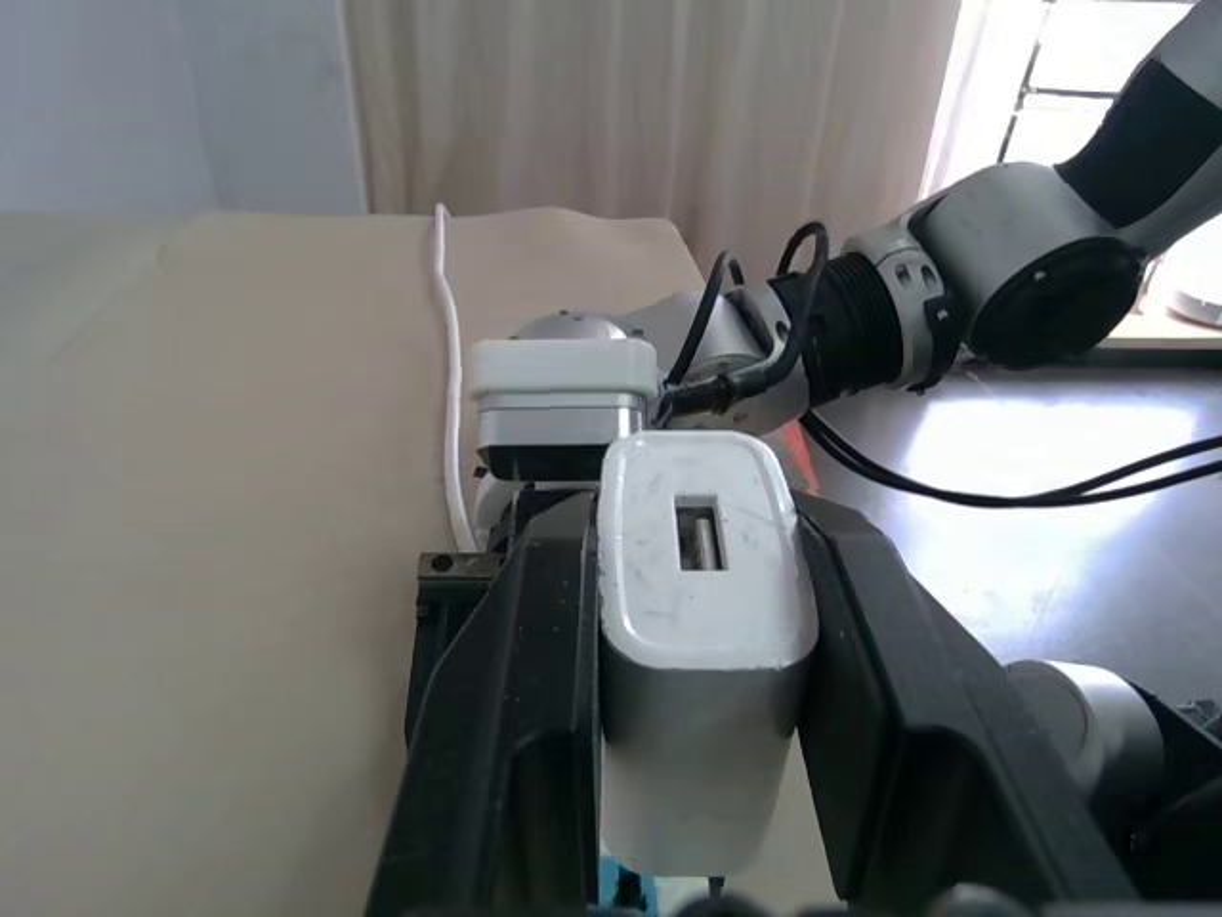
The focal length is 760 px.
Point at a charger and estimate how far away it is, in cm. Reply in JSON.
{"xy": [697, 595], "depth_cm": 7.5}
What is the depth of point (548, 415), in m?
0.176
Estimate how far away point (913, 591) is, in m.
0.073
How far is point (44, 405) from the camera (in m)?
0.379
